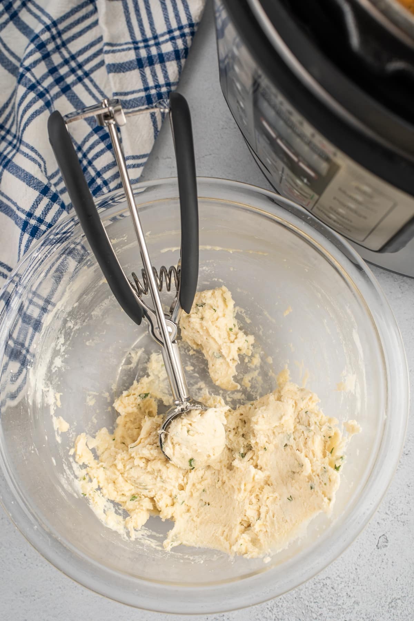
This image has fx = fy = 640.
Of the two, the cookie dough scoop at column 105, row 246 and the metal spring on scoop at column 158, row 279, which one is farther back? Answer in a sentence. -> Measured from the camera, the farther of the cookie dough scoop at column 105, row 246 and the metal spring on scoop at column 158, row 279 is the metal spring on scoop.
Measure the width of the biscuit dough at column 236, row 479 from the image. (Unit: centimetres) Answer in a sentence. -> The physical width of the biscuit dough at column 236, row 479 comes out to 17.5 centimetres.
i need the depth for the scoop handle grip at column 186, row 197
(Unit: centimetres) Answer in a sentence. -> Along the camera's viewing axis, the scoop handle grip at column 186, row 197 is 34.9 centimetres out.
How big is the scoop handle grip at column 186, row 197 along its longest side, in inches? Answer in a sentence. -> Physically, the scoop handle grip at column 186, row 197 is about 4.7 inches in length.
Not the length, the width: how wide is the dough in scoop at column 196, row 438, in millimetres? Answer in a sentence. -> Side to side, the width of the dough in scoop at column 196, row 438 is about 48 millimetres.
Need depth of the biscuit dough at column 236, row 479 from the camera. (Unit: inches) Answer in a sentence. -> The biscuit dough at column 236, row 479 has a depth from the camera of 16.3 inches.
